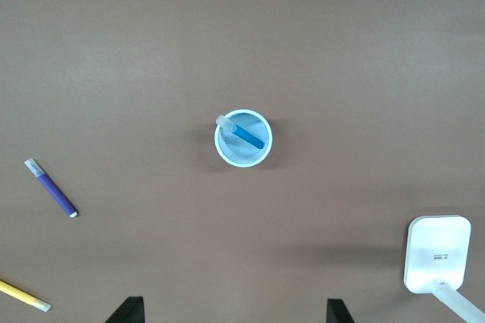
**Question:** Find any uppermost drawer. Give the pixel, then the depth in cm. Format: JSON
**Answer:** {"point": null, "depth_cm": null}

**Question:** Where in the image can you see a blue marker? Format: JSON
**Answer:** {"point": [240, 134]}

